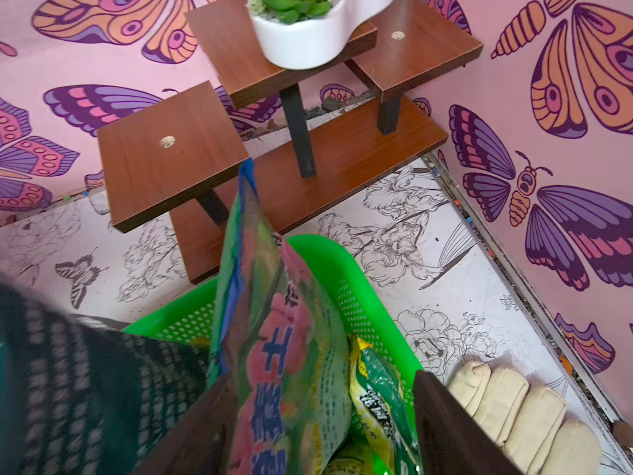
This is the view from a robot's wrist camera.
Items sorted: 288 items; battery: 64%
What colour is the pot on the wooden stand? The pot is white.
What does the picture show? A gripper holds a colourful plastic bag over a basket, near a wooden stand with a potted plant and a wall covered in butterflies.
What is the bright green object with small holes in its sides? A plastic basket
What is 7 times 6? 7 times 6 is 42.
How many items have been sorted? 288 items have been sorted.
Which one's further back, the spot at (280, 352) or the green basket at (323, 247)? The green basket sits farther back.
